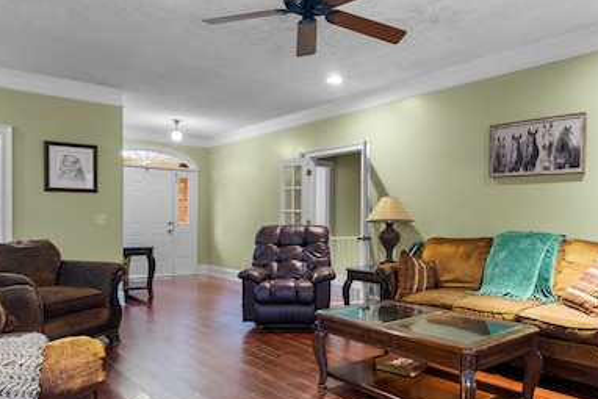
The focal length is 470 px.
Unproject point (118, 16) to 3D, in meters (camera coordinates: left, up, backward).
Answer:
(1.31, 1.35, -3.83)

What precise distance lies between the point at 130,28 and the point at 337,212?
3797mm

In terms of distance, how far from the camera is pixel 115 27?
404cm

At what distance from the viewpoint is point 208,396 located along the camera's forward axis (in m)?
2.93

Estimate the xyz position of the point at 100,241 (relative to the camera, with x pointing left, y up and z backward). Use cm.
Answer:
(228, -52, -589)

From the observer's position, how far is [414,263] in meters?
4.02

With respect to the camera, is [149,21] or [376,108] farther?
[376,108]

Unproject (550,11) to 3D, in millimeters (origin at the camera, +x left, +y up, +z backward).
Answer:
(-1817, 1354, -3269)

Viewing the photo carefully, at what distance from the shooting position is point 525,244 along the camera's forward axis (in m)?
3.64

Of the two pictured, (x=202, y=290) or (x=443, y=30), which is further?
(x=202, y=290)

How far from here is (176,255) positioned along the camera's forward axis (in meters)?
8.83

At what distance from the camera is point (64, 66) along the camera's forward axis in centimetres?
512

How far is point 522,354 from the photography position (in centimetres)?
242

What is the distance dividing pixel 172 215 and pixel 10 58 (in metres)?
4.16

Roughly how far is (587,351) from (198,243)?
7415 millimetres

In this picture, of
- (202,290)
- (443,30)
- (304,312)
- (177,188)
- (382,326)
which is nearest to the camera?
(382,326)

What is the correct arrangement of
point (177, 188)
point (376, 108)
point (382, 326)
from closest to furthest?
point (382, 326) → point (376, 108) → point (177, 188)

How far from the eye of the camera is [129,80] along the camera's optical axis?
553 centimetres

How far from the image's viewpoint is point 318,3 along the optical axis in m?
2.90

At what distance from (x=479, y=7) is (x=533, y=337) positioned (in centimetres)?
230

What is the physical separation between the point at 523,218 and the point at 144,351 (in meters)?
3.41

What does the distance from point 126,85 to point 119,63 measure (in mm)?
811
